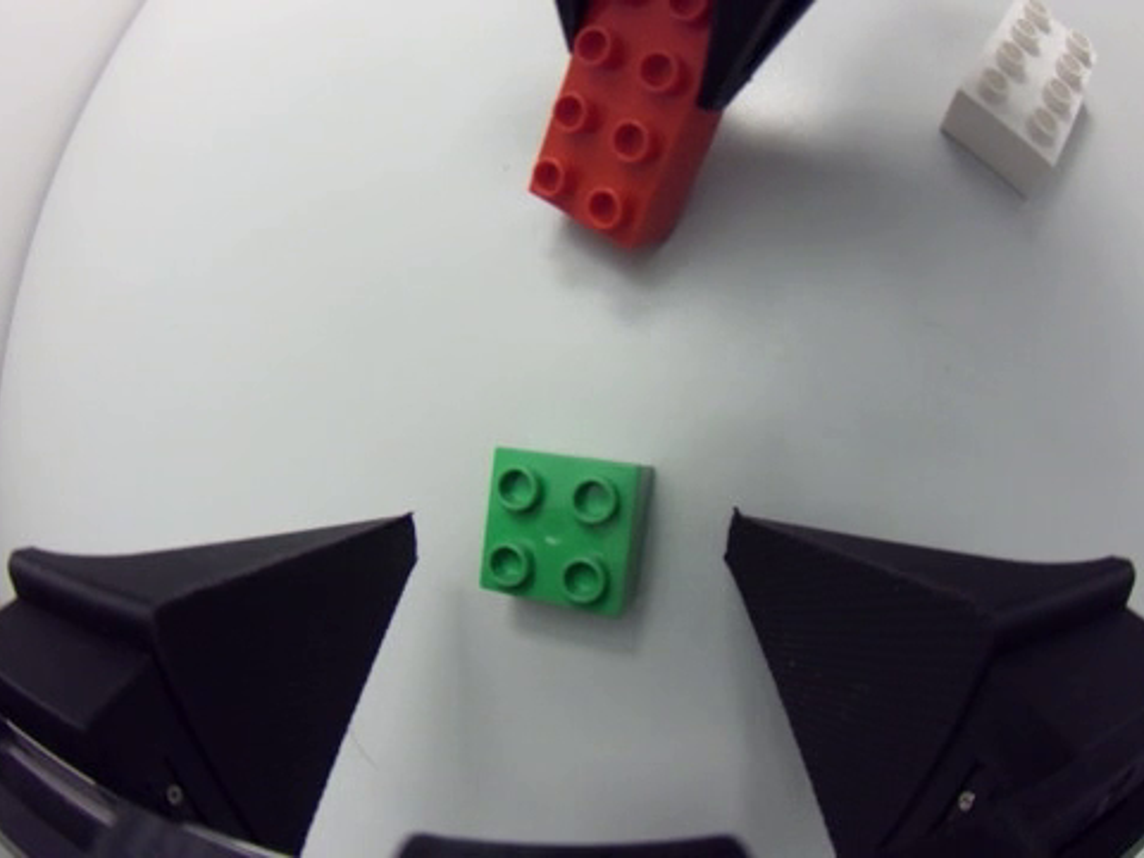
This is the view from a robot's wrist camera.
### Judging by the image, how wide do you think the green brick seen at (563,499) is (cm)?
3.2 cm.

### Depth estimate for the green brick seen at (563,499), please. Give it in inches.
4.2 in.

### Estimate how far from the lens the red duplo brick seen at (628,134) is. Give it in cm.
10.4 cm.

